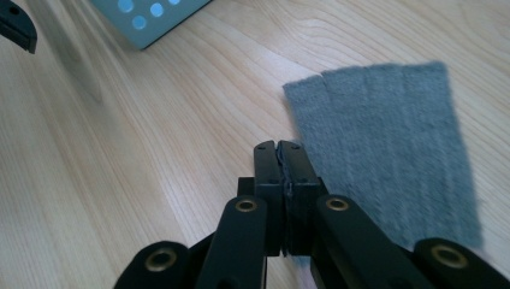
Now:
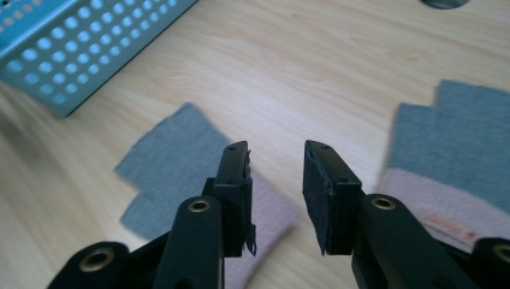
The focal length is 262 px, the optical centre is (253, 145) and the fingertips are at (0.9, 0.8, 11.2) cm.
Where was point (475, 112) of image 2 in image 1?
out of view
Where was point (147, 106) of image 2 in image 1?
[260, 60]
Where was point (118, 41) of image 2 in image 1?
out of view
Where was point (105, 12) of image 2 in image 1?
out of view
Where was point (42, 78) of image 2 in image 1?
out of view
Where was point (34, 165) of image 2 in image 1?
[96, 112]
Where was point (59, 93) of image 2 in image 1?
[140, 14]
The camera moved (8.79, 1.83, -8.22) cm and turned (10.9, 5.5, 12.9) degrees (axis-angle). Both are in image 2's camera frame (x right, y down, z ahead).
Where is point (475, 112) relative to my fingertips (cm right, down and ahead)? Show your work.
In image 1: out of view, so can't triangulate
Estimated depth ≈ 20.8 cm
Right of the camera ≈ 17.8 cm
Down from the camera ≈ -2.6 cm
Offset = (right, down, depth) - fingertips = (17.8, -2.6, 20.8) - (0.9, 0.8, 11.2) = (16.9, -3.4, 9.6) cm
Between the fingers? no
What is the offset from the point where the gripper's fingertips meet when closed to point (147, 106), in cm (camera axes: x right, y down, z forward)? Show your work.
In image 1: (260, 60)
Lens distortion: small
Without the rotation = (260, 60) rotated by (-10.9, -5.5, -12.9) degrees = (222, 115)
Parallax in x = 222 - 147 = 75 px
Pixels from centre = 222 - 253 = -31 px
Depth = (focal length * move right - pixels from centre * move ahead) / parallax = (262 * 8.79 - (-31) * (-8.22)) / 75 = (2302.98 - 254.82) / 75 = 2048.16 / 75 = 27.3 cm
Right of the camera = (x - centre x) * depth / focal length = (147 - 253) * 27.3 / 262 = -11.0 cm
Down from the camera = (y - centre y) * depth / focal length = (106 - 145) * 27.3 / 262 = -4.1 cm
Offset = (right, down, depth) - fingertips = (-11.0, -4.1, 27.3) - (0.9, 0.8, 11.2) = (-11.9, -4.9, 16.1) cm
Between the fingers? no
